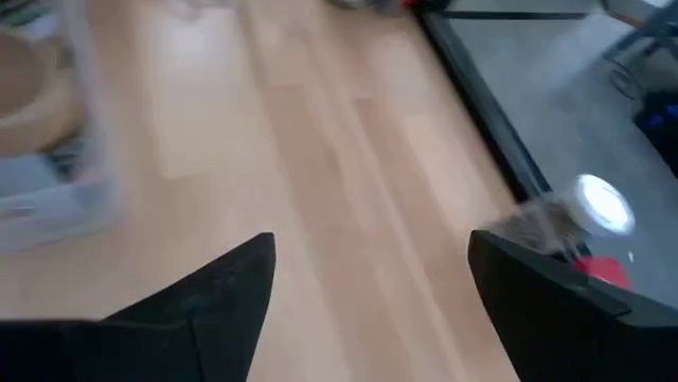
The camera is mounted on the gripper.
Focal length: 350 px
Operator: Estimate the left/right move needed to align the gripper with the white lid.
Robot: Right by 7.3 inches
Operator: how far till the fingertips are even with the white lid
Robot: 5.6 inches
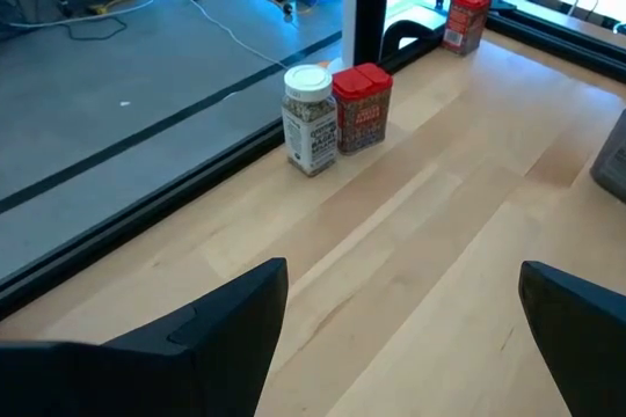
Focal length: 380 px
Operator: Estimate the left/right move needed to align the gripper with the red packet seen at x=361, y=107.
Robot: Left by 0.4 inches
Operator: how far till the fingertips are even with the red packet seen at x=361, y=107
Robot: 12.5 inches
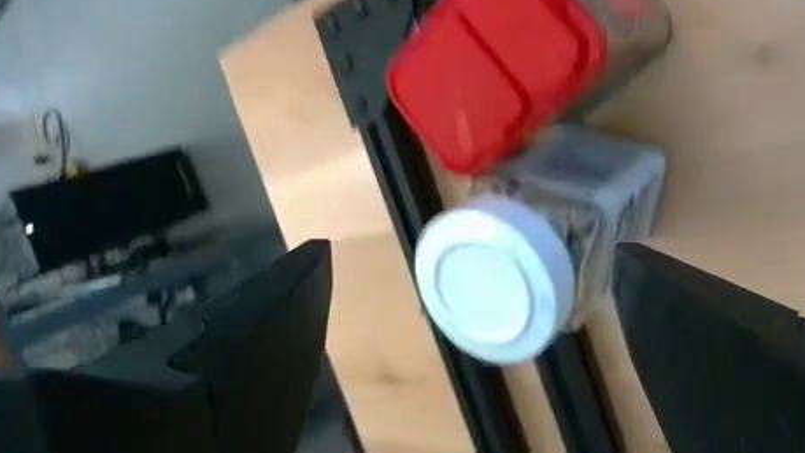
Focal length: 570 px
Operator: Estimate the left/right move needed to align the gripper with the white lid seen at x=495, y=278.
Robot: Right by 0.6 inches
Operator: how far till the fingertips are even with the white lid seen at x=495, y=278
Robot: 1.4 inches
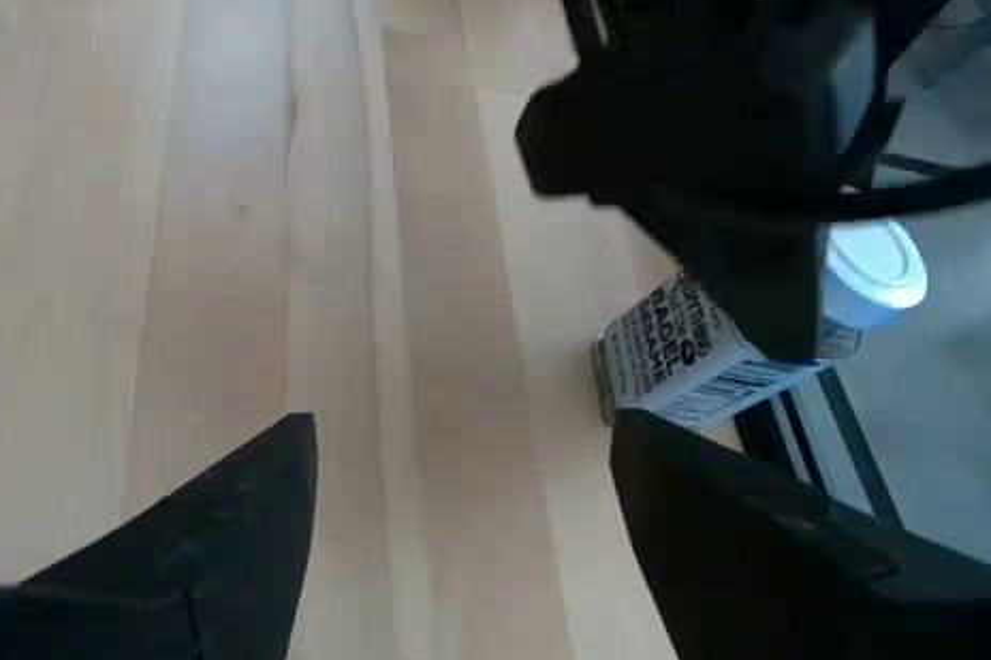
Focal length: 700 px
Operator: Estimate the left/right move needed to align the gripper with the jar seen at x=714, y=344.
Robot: Right by 3.6 inches
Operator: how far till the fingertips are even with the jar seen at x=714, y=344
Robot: 4.4 inches
